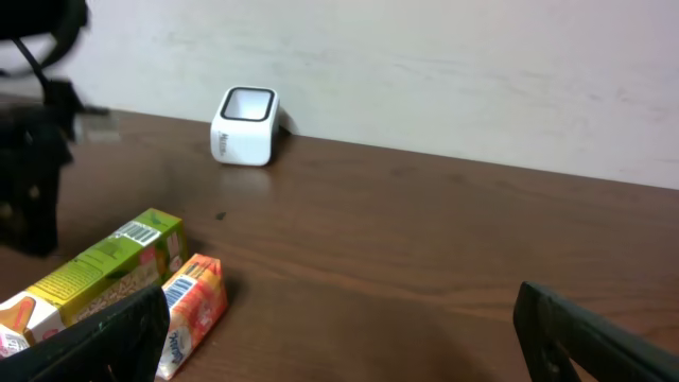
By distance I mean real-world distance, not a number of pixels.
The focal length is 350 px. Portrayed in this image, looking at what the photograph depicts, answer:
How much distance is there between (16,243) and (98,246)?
5.4 centimetres

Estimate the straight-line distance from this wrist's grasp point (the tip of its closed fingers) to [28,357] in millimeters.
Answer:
64

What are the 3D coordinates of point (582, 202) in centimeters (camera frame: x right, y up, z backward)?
(35.2, -1.8, -48.8)

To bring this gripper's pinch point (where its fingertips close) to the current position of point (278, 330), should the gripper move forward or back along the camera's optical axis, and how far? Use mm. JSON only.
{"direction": "forward", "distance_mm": 181}

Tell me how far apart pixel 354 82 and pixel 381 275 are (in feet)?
1.128

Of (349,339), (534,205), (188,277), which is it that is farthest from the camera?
(534,205)

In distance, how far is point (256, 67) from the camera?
22.91 inches

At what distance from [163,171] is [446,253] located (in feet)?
1.267

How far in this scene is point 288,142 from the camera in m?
0.589

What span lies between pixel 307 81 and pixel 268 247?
32.6cm

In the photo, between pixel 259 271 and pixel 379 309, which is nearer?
pixel 379 309

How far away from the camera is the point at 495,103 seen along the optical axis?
53.7 cm

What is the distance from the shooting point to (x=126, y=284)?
25.8 centimetres

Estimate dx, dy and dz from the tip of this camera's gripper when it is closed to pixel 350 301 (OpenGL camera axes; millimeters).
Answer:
(13, -65, -211)

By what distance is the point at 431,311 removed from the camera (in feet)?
0.993

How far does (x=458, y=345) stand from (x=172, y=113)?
623 mm

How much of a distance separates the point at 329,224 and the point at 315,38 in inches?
12.33

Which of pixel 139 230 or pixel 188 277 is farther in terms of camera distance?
pixel 139 230

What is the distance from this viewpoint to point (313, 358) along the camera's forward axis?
257 mm

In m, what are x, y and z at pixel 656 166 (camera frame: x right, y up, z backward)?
(0.503, 0.037, -0.536)

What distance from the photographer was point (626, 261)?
380 millimetres

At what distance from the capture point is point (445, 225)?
0.415 metres

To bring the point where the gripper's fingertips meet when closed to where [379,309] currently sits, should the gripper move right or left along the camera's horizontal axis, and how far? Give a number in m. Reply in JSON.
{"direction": "right", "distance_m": 0.038}

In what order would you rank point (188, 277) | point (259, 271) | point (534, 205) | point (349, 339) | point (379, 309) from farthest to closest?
point (534, 205), point (259, 271), point (379, 309), point (349, 339), point (188, 277)

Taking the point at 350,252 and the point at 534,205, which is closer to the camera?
the point at 350,252

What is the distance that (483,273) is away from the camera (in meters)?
0.349

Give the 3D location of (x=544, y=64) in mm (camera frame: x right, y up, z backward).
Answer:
(305, 183, -499)
